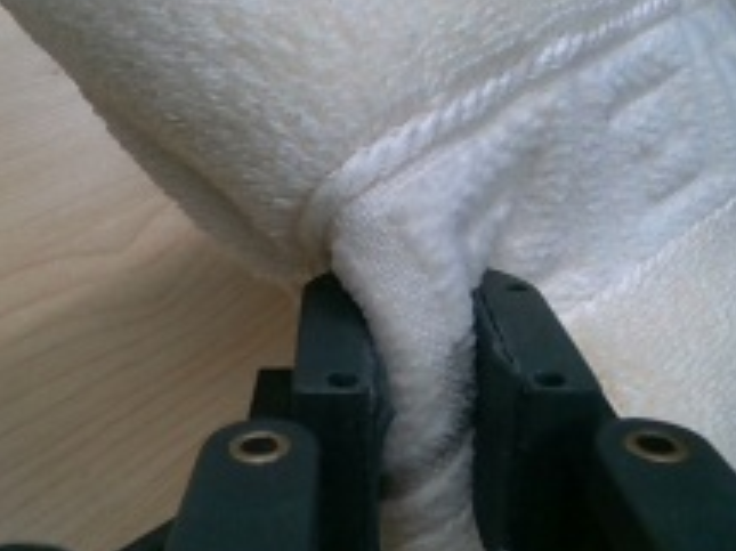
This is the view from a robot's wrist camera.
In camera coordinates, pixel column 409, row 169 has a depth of 9.6 centimetres.
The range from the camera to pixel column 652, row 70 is 13.6 centimetres.
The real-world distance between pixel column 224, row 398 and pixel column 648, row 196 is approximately 13.6 centimetres.
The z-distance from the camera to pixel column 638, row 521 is 6.1 centimetres.
